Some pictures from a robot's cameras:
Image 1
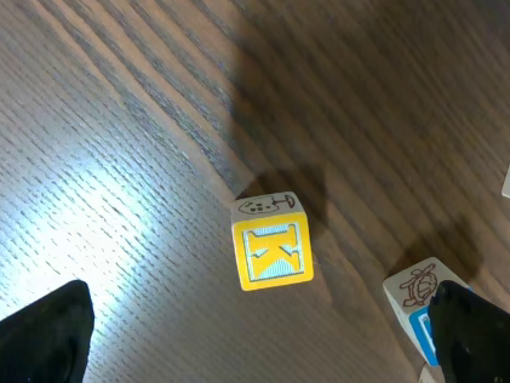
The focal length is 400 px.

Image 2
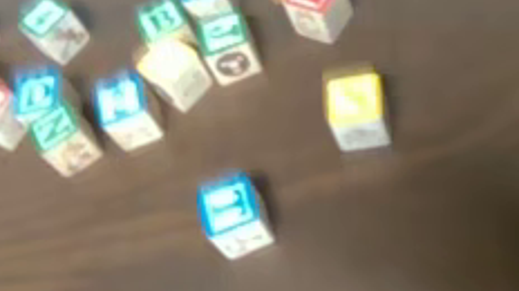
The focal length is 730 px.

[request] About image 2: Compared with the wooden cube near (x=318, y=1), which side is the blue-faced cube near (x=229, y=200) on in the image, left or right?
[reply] Left
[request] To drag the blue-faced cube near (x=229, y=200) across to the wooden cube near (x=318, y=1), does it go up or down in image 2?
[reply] Up
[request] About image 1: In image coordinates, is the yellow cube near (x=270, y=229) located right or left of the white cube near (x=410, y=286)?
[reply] Left
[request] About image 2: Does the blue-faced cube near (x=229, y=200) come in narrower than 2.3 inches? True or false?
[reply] True
